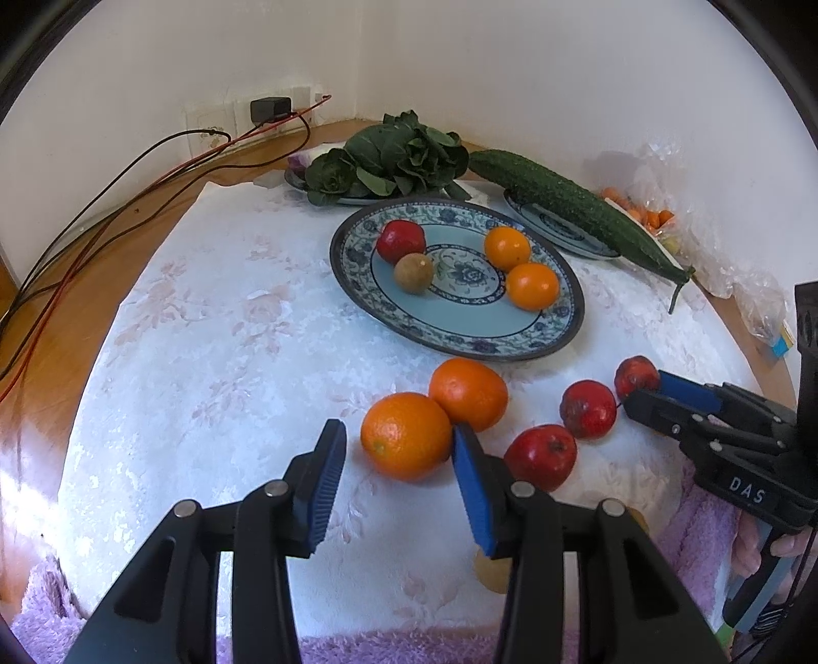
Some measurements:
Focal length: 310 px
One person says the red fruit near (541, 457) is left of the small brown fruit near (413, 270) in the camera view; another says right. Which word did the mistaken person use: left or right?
Left.
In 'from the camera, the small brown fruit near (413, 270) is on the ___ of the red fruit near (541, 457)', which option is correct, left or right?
Left.
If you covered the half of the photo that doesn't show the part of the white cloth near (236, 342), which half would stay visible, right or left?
Left.
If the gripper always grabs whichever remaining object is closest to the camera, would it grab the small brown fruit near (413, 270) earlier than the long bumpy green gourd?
Yes.
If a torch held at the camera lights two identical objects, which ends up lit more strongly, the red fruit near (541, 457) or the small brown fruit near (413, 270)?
The red fruit.
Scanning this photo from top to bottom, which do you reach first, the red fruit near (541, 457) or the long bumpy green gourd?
The long bumpy green gourd.
